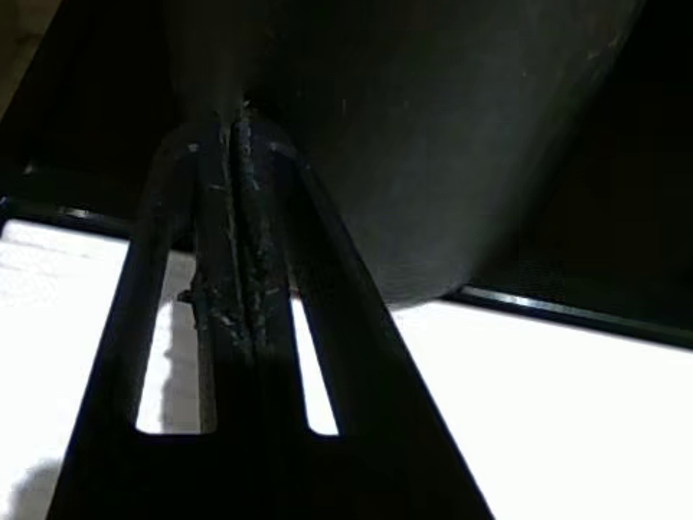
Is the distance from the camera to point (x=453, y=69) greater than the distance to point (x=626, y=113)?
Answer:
No.
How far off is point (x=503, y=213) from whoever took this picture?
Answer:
5.5in.
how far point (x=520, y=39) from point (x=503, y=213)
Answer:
1.7in.
